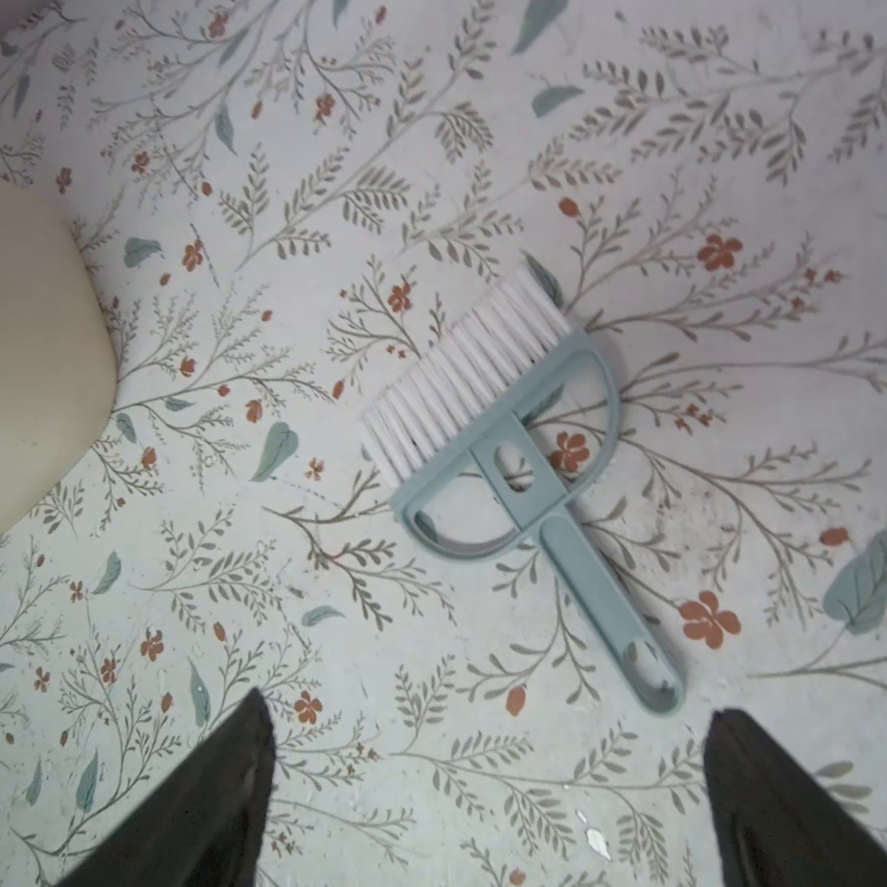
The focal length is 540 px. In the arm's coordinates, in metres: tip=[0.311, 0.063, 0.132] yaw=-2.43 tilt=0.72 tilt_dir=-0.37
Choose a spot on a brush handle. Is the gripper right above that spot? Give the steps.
Brush handle: pixel (591, 581)
Going straight down, the gripper lands at: (609, 626)
Offset right in the image ≈ -0.006 m
Offset up in the image ≈ 0.016 m
Image right, in the arm's axes = (cos(yaw), sin(yaw)) = (cos(-2.43), sin(-2.43)) = (-0.757, -0.653)
Image up, in the arm's axes = (-sin(yaw), cos(yaw)) = (0.653, -0.757)
Move = offset right * image right + offset up * image up = -0.006 * (-0.757, -0.653) + 0.016 * (0.653, -0.757) = (0.015, -0.008) m
Goal = tip + move = (0.311, 0.063) + (0.015, -0.008) = (0.326, 0.055) m
Distance to move = sqrt(0.015^2 + (-0.008)^2) = 0.017 m
Lined up (within 0.02 m)? 0.017 < 0.02, so yes
